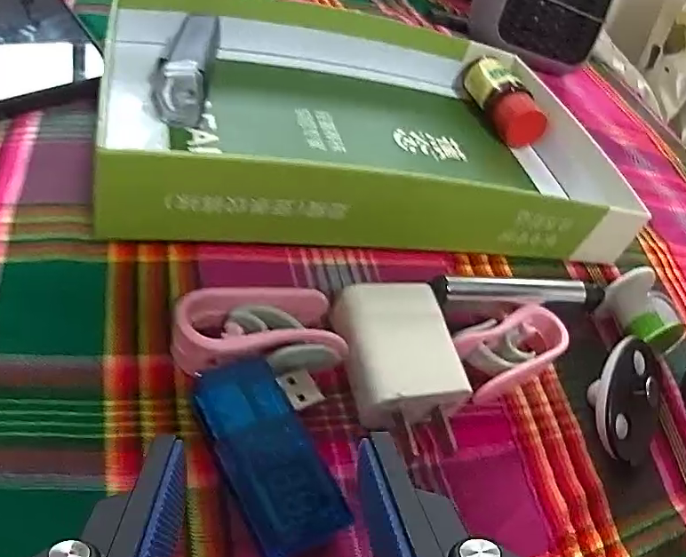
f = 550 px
Now find how far the surface at column 104, row 543 is from the surface at column 169, row 34. Use meters. Tell me briefly. Somewhere around 0.248 meters.
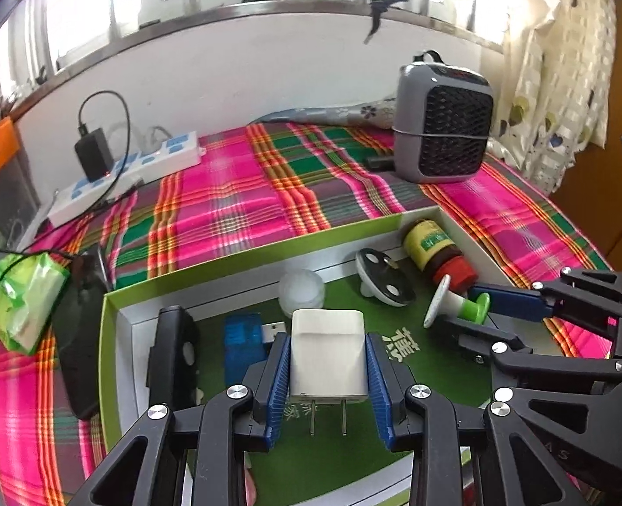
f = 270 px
Now find how far the surface at column 553, row 211 is from the surface at column 272, row 401. Use meters. Tell me briefly. Somewhere around 0.397 meters.
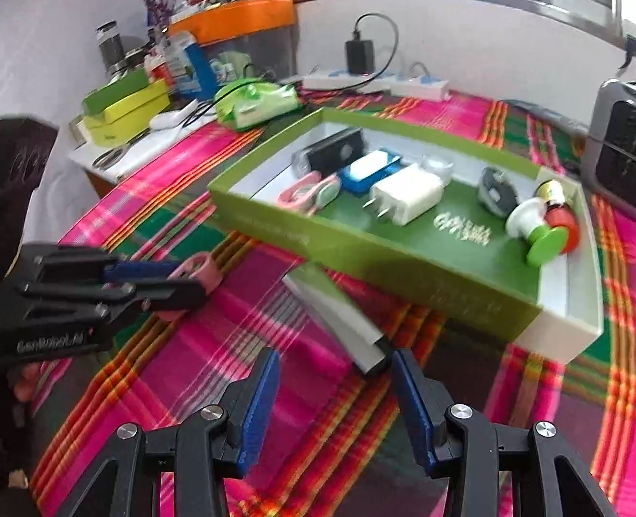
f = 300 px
Now find how far the surface at column 436, row 205 is from the surface at column 135, row 329. Use meters. Tell me briefly. Somewhere around 0.226 meters.
